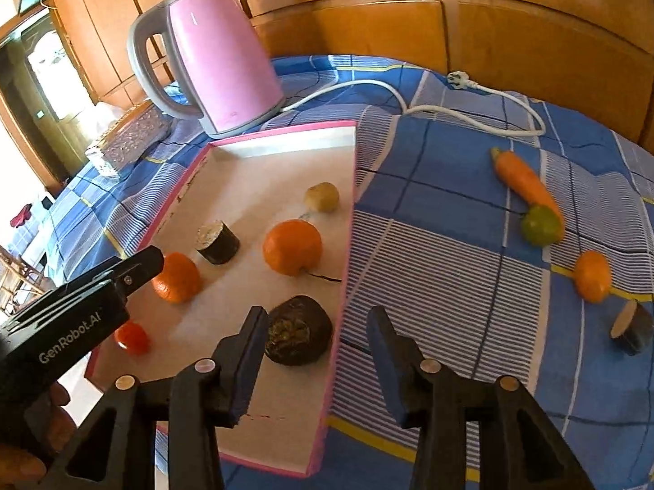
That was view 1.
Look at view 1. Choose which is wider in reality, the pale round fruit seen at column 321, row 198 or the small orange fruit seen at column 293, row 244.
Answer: small orange fruit
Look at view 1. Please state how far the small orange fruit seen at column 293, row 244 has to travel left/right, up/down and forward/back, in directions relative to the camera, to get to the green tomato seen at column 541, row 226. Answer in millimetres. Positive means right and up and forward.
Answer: 183, 13, -20
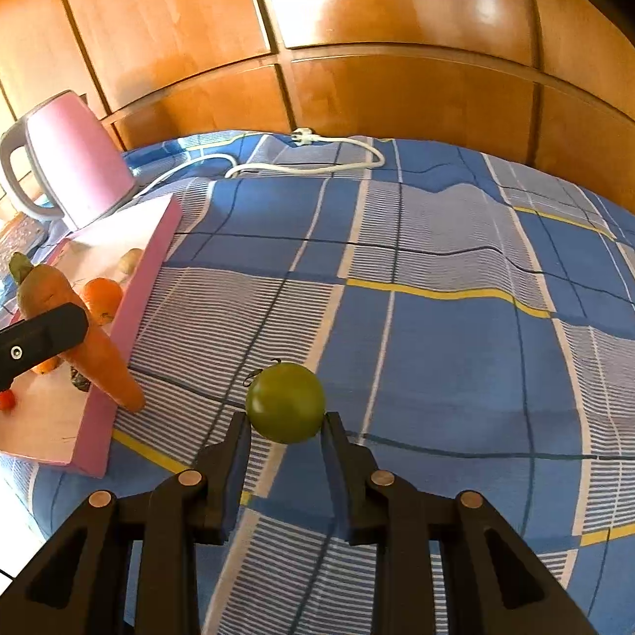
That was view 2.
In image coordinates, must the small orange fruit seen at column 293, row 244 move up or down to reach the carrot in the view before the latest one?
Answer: up
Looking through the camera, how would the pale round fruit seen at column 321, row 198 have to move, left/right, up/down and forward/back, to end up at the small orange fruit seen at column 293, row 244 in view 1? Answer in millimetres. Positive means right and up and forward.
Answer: -18, -36, -42
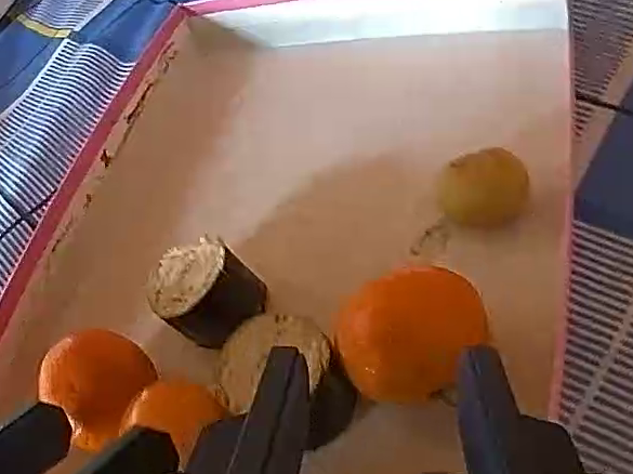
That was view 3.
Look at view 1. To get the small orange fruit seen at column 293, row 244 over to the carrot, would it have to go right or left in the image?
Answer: right
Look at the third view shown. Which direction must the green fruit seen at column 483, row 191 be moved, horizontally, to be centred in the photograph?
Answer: left
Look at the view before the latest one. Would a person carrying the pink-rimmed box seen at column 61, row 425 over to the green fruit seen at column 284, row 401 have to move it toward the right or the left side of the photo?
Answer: right
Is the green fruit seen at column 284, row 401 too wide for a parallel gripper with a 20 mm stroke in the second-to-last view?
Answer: Yes
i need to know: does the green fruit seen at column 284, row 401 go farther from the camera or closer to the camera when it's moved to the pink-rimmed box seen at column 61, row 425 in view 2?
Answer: farther
